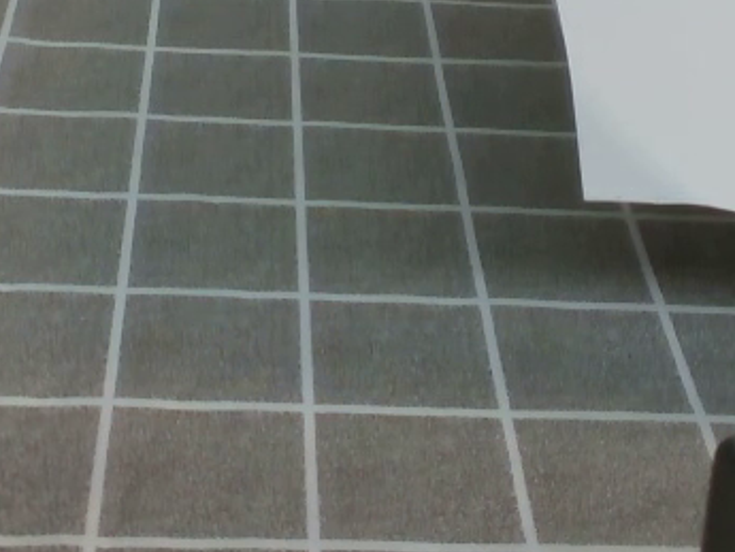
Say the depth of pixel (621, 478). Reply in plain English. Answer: The distance from the camera to pixel (621, 478) is 31.2 cm.
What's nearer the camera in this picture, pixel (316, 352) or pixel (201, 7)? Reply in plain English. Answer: Of pixel (316, 352) and pixel (201, 7), nearest the camera position is pixel (316, 352).
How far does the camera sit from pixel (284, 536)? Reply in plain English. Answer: From the viewpoint of this photo, pixel (284, 536) is 28.9 cm away.
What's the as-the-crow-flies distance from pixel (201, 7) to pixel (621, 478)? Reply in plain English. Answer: Pixel (201, 7) and pixel (621, 478) sit about 23.4 cm from each other.
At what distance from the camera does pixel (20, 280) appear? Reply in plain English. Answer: The camera is separated from pixel (20, 280) by 34.1 cm.
